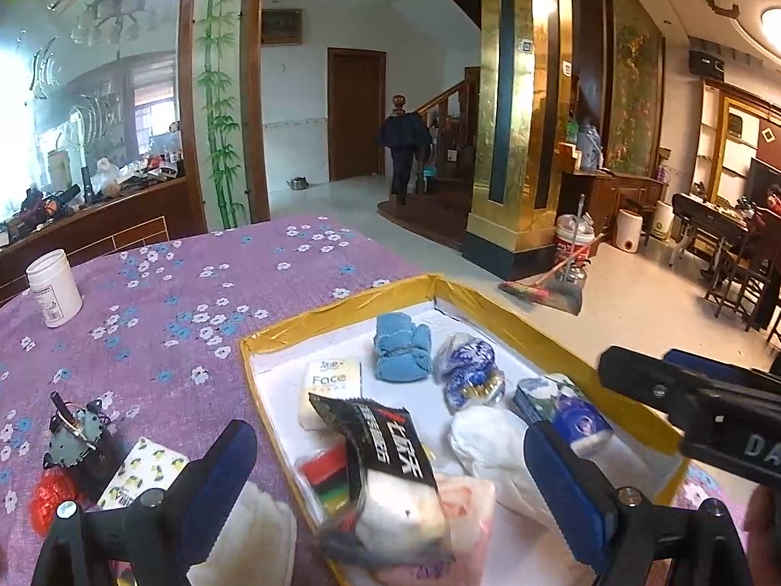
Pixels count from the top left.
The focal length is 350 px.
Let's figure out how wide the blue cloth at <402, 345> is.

about 1.9 inches

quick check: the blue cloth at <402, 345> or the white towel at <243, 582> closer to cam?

the white towel

